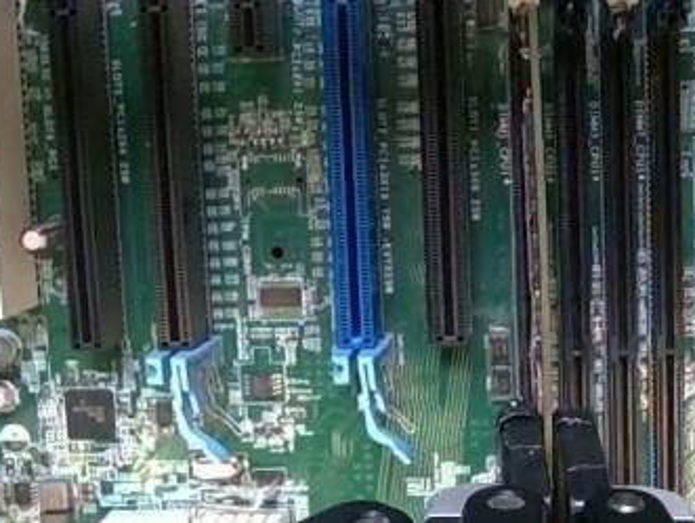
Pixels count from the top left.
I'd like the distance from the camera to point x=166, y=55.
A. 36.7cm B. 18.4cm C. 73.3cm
B
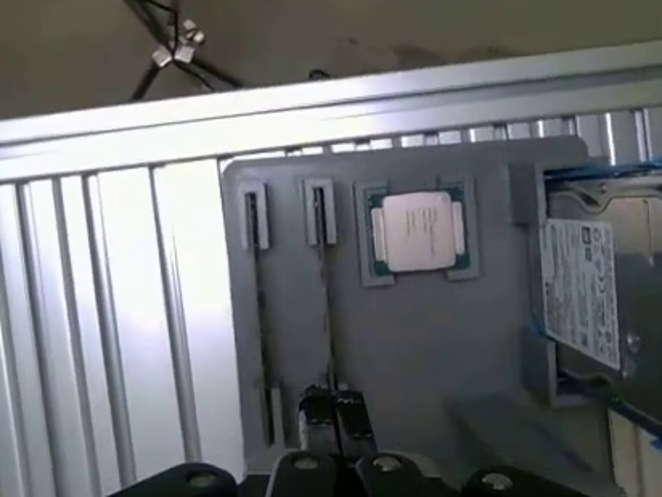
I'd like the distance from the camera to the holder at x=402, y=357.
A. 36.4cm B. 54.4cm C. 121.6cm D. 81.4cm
A
